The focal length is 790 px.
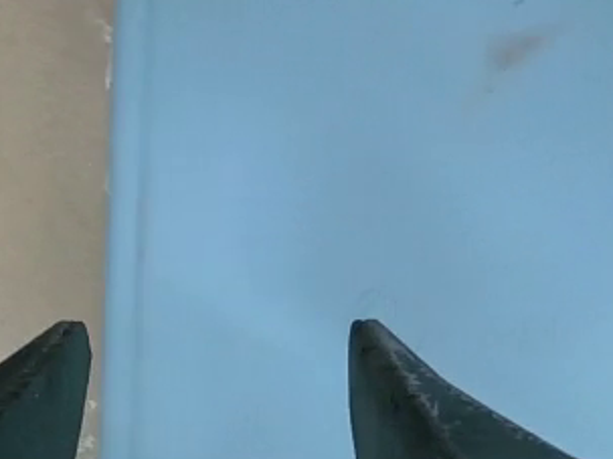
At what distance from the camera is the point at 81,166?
0.345 meters

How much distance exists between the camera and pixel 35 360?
117 mm

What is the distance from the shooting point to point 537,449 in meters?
0.088

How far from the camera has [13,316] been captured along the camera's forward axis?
13.60 inches

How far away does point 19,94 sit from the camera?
1.119 ft

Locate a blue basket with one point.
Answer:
[397,199]

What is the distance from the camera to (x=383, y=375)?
0.382 ft

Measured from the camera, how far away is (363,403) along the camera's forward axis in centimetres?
13.1
